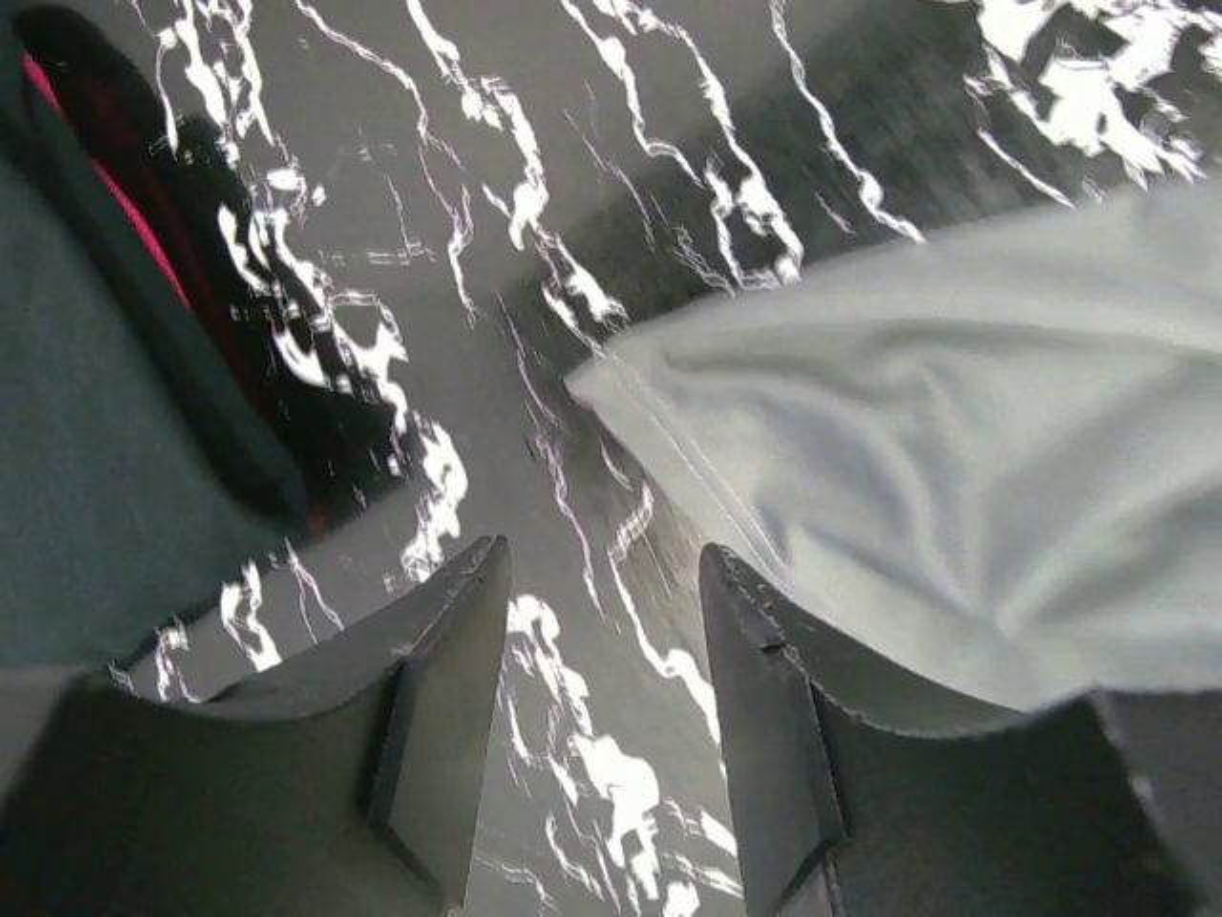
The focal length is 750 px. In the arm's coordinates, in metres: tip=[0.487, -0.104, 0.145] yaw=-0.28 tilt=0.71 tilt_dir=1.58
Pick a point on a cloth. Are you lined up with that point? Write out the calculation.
Cloth: pixel (951, 438)
Going straight down, the gripper lands at: (693, 455)
Gap right in the image ~ 0.088 m
Gap up in the image ~ 0.010 m
Image right, in the arm's axes = (cos(yaw), sin(yaw)) = (cos(-0.28), sin(-0.28)) = (0.961, -0.276)
Image up, in the arm's axes = (-sin(yaw), cos(yaw)) = (0.276, 0.961)
Move = gap right * image right + gap up * image up = 0.088 * (0.961, -0.276) + 0.010 * (0.276, 0.961) = (0.087, -0.015) m
New position = tip + move = (0.487, -0.104) + (0.087, -0.015) = (0.574, -0.119) m
Length of the move = sqrt(0.087**2 + (-0.015)**2) = 0.088 m
Lined up (within 0.02 m)? 0.088 >= 0.02, so no
